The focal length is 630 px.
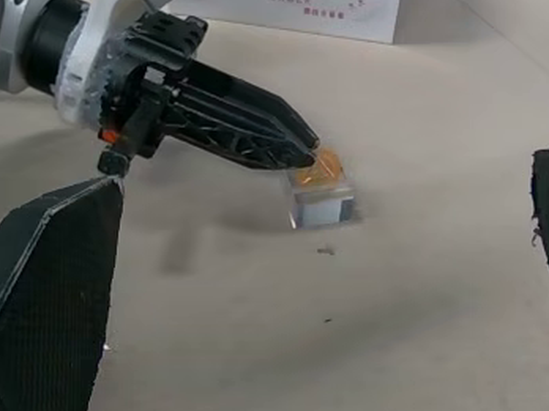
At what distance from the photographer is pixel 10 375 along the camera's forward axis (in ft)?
0.213

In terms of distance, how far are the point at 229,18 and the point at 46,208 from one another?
372 mm

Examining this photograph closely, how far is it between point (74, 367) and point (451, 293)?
0.751ft

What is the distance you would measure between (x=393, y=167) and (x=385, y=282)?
0.246ft

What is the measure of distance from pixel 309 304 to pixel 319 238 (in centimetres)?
3.7

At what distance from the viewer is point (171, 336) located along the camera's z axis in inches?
10.46

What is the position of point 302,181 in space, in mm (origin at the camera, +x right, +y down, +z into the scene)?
(13, -11, 285)

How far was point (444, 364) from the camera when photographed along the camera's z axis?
260 millimetres

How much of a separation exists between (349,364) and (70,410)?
0.632 feet

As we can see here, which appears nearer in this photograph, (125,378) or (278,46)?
(125,378)

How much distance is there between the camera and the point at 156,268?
289mm

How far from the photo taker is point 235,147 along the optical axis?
0.266m

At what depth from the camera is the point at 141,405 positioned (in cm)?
24.5

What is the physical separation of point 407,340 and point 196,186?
129mm

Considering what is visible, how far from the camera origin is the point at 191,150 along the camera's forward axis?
13.26 inches

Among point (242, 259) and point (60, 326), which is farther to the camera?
point (242, 259)

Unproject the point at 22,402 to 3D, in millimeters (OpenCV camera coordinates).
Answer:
(-27, 21, 67)

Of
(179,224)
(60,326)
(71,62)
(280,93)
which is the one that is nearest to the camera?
(60,326)

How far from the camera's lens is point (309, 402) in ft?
0.813

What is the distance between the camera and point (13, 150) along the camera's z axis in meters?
0.335

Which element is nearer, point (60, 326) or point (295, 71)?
point (60, 326)

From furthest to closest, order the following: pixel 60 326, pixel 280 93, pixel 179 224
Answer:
pixel 280 93
pixel 179 224
pixel 60 326

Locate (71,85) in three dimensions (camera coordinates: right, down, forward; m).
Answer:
(-0.083, -0.049, 0.249)
